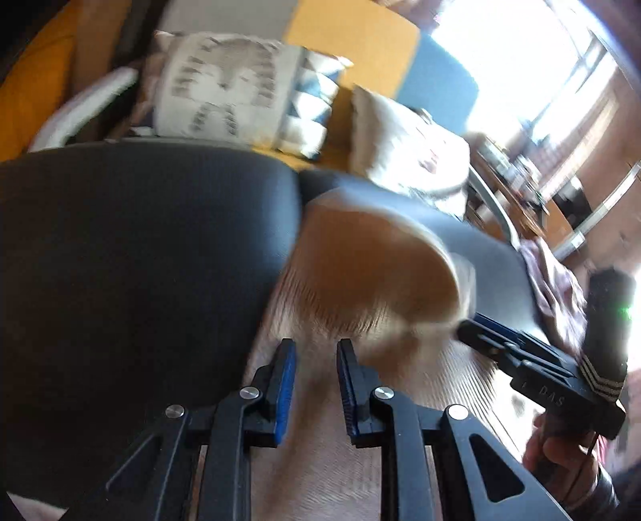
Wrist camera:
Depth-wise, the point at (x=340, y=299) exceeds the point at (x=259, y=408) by 3 inches.
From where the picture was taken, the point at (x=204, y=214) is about 7 inches away.
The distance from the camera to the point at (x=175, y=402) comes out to 4 inches.
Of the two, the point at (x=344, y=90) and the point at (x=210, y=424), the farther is the point at (x=344, y=90).
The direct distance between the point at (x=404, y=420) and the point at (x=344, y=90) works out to 30 inches.
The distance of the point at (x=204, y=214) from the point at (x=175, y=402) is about 5 inches.
